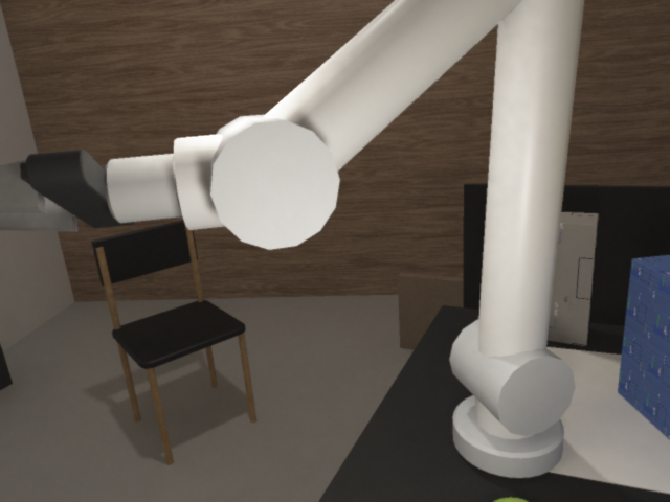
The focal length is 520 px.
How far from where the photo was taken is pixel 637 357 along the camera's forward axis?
68.6cm

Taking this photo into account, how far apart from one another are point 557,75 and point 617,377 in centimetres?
50.1

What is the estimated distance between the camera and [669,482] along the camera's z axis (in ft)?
1.891

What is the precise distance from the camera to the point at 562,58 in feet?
1.594

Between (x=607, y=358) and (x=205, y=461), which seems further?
(x=205, y=461)

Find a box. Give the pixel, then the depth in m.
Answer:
(573, 278), 0.842 m

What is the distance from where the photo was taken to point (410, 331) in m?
2.728

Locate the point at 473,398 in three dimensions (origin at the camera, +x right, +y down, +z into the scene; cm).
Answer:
(18.4, 19.7, 69.1)

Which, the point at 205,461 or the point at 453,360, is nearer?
the point at 453,360

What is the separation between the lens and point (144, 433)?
7.378ft

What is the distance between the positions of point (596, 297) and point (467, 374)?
0.696m

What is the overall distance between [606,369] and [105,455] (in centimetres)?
201.3

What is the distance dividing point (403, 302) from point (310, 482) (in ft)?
3.537

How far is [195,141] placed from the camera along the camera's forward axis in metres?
0.418

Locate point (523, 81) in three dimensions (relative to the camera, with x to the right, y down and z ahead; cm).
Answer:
(18.0, -16.2, 49.6)

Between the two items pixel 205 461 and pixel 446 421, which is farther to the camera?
pixel 205 461

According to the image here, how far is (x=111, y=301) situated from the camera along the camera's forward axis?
2.153 metres

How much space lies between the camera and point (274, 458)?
2.037 m
